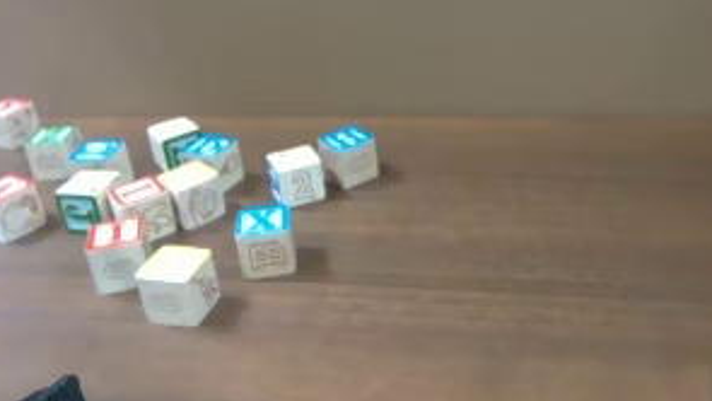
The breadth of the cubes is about 38 mm.
